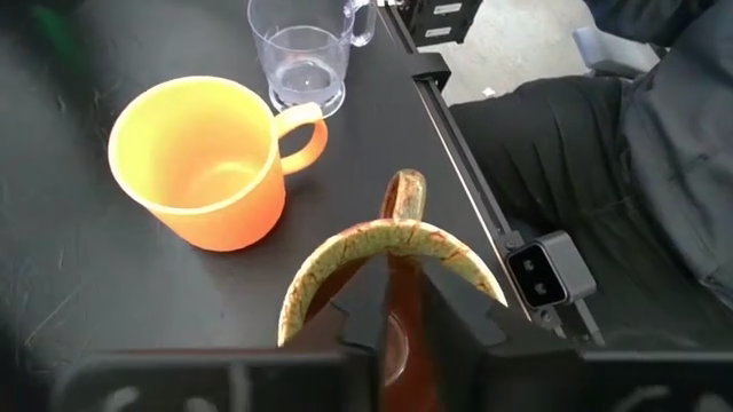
Let me know if the orange cup or the brown mug is nearer to the fingertips.
A. the orange cup
B. the brown mug
Answer: B
